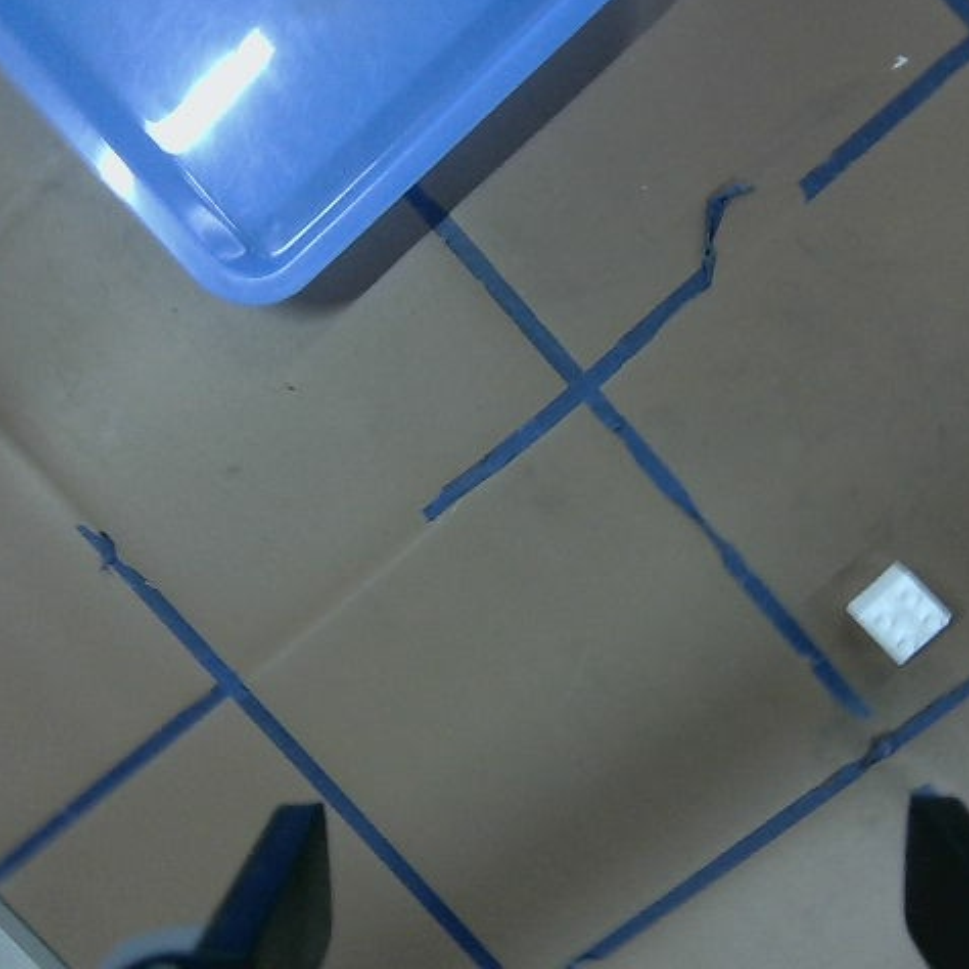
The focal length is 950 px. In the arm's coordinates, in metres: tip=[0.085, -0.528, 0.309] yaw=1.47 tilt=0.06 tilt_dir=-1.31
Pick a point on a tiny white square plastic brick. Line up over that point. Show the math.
Tiny white square plastic brick: at (902, 616)
Spot straight below the gripper: (601, 524)
Gap right in the image ≈ 0.144 m
Gap up in the image ≈ -0.045 m
Image right, in the arm's axes = (cos(yaw), sin(yaw)) = (cos(1.47), sin(1.47)) = (0.101, 0.995)
Image up, in the arm's axes = (-sin(yaw), cos(yaw)) = (-0.995, 0.101)
Move = gap right × image right + gap up × image up = 0.144 × (0.101, 0.995) + (-0.045) × (-0.995, 0.101) = (0.059, 0.139) m
Goal = tip + move = (0.085, -0.528) + (0.059, 0.139) = (0.144, -0.389) m
Length of the move = √(0.059² + 0.139²) = 0.151 m
Lined up to begin with (within 0.02 m)? 0.151 ≥ 0.02, so no
